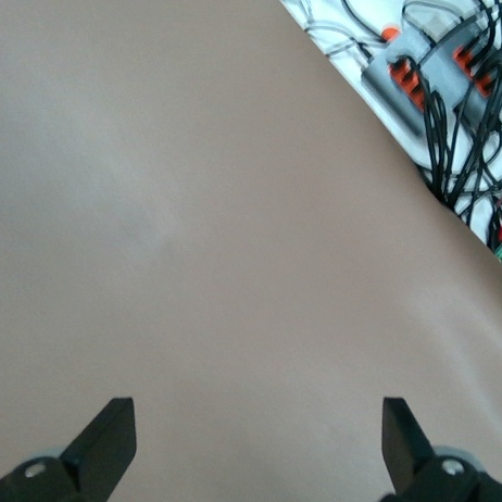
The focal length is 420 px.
To center the gripper on the power strip at <446, 76>, go left or right?
[A] right
[B] left
Answer:
A
Where along the depth axis is the power strip at <446, 76>, counting from the camera?
[A] 18.2 inches
[B] 25.7 inches
Answer:
A
In the wrist camera's image, what's the vertical gap between the power strip at <446, 76> and the gripper's pointing direction?
[A] up: 9.6 inches
[B] down: 9.6 inches
Answer:
A
